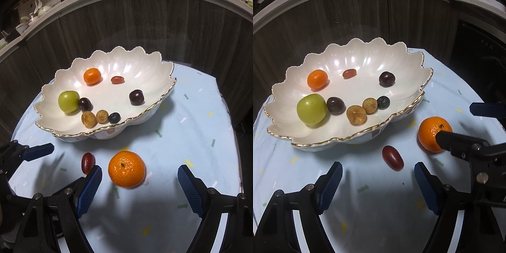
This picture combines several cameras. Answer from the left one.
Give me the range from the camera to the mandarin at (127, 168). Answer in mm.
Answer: 128 millimeters
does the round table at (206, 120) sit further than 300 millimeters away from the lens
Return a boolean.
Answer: false
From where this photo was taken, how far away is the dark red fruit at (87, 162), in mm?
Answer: 163 millimeters
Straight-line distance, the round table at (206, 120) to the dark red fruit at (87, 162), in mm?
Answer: 209 millimeters
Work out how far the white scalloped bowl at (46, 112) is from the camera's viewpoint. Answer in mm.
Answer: 203 millimeters
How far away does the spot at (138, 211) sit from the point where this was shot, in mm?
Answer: 123 millimeters
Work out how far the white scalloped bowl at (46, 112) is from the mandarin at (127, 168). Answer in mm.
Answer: 194 millimeters
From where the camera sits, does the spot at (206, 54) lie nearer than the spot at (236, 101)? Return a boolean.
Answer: true
